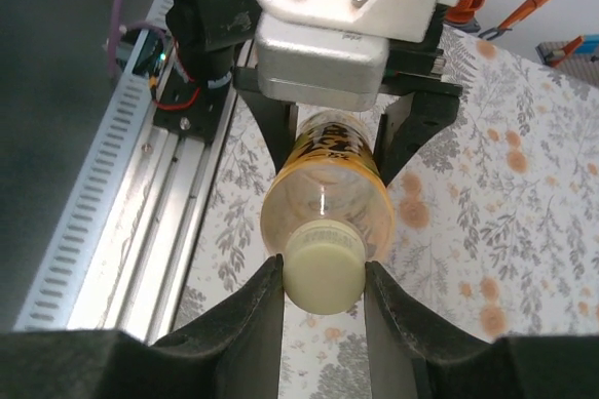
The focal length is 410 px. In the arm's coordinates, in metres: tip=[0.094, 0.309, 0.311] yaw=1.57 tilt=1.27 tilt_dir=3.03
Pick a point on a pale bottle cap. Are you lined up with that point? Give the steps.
Pale bottle cap: pixel (324, 270)
Where the gripper would land if lowered straight down: (326, 268)
Error right in the picture ≈ -0.003 m
Error up in the picture ≈ -0.003 m
Picture right, in the arm's axes = (cos(yaw), sin(yaw)) = (cos(1.57), sin(1.57)) = (0.001, 1.000)
Picture up, in the arm's axes = (-sin(yaw), cos(yaw)) = (-1.000, 0.001)
Move = error right × picture right + error up × picture up = -0.003 × (0.001, 1.000) + (-0.003) × (-1.000, 0.001) = (0.003, -0.003) m
Target = tip + move = (0.094, 0.309) + (0.003, -0.003) = (0.097, 0.306) m
Length of the move = √(0.003² + (-0.003)²) = 0.004 m
Lined up (within 0.02 m)? 0.004 < 0.02, so yes
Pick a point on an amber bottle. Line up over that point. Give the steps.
Amber bottle: pixel (327, 192)
Where the gripper would land if lowered straight down: (326, 268)
Error right in the picture ≈ 0.002 m
Error up in the picture ≈ 0.034 m
Picture right, in the arm's axes = (cos(yaw), sin(yaw)) = (cos(1.57), sin(1.57)) = (0.001, 1.000)
Picture up, in the arm's axes = (-sin(yaw), cos(yaw)) = (-1.000, 0.001)
Move = error right × picture right + error up × picture up = 0.002 × (0.001, 1.000) + 0.034 × (-1.000, 0.001) = (-0.034, 0.002) m
Target = tip + move = (0.094, 0.309) + (-0.034, 0.002) = (0.060, 0.311) m
Length of the move = √((-0.034)² + 0.002²) = 0.034 m
Lined up to begin with (within 0.02 m)? 0.034 ≥ 0.02, so no
